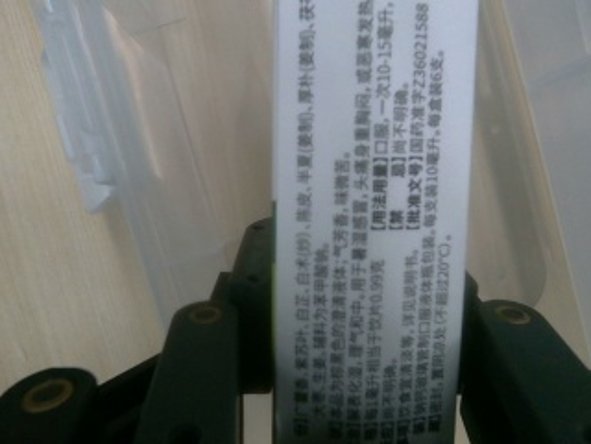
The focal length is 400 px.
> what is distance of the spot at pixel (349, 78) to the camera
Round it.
0.06 meters
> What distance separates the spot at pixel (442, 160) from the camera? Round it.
0.06 meters
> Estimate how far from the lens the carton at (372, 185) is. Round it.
0.06 meters
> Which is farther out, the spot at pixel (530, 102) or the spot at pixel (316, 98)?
the spot at pixel (530, 102)
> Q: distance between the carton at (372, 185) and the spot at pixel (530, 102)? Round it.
0.21 meters
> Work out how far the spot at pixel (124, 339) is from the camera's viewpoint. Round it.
0.23 meters
